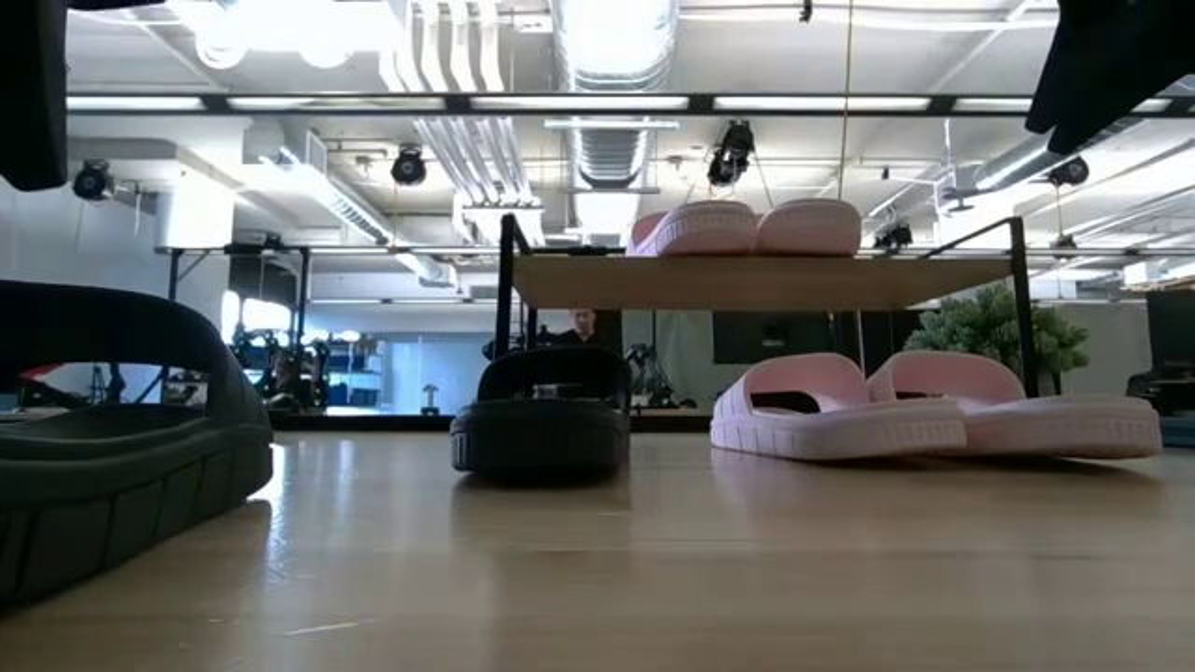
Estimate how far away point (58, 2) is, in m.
0.174
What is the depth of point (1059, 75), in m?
0.322
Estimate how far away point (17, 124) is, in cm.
16.3
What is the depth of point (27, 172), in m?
0.165
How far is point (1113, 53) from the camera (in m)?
0.302
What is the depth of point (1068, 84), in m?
0.320
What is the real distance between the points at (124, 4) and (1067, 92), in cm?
43.5
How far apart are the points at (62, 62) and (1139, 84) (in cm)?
48.8
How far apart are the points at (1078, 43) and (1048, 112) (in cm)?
3.4
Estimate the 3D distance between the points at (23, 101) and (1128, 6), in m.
0.447
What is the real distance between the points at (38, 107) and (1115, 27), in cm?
43.9
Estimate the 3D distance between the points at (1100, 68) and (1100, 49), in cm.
0.9
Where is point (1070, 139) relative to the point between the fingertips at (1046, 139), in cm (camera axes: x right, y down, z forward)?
1.9, -0.2, 0.7
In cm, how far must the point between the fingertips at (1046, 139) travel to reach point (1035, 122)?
2.4
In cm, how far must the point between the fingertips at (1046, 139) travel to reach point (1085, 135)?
2.6
